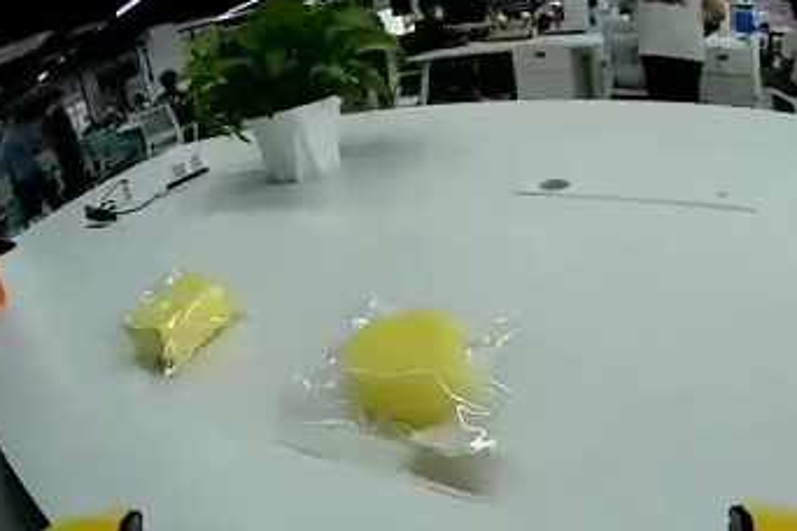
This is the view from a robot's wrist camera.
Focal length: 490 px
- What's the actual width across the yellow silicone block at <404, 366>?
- Just about 7.8 centimeters.
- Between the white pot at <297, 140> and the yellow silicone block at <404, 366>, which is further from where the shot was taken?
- The white pot sits farther back.
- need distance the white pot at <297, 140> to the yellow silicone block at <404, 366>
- Close to 60.0 centimeters.
